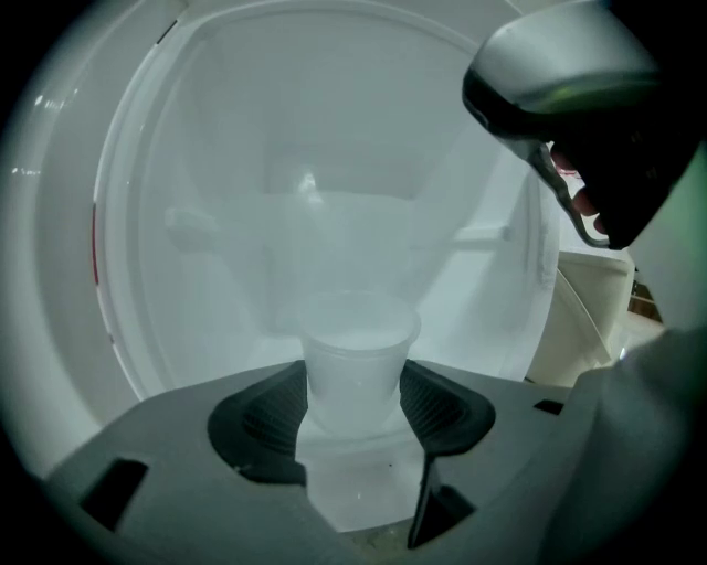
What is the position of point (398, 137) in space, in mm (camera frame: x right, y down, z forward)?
(61, -201, 187)

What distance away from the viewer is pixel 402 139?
0.618ft

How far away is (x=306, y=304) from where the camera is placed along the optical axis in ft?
0.69

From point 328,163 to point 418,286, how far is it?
0.21 metres

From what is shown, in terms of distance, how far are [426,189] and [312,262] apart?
0.637ft

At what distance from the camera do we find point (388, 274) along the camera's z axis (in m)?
0.23

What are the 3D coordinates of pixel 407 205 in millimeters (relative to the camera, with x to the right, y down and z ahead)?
(75, -106, 219)

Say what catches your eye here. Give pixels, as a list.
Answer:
- translucent plastic cup [354,341]

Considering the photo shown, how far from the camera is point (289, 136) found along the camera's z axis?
16.3 cm

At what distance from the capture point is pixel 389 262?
0.23 meters

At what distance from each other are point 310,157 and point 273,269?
0.15m

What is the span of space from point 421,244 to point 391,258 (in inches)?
1.96

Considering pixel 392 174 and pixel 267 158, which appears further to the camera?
pixel 392 174

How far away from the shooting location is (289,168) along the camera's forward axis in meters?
0.18

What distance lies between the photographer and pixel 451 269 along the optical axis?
0.22m

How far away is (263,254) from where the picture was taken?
0.19m
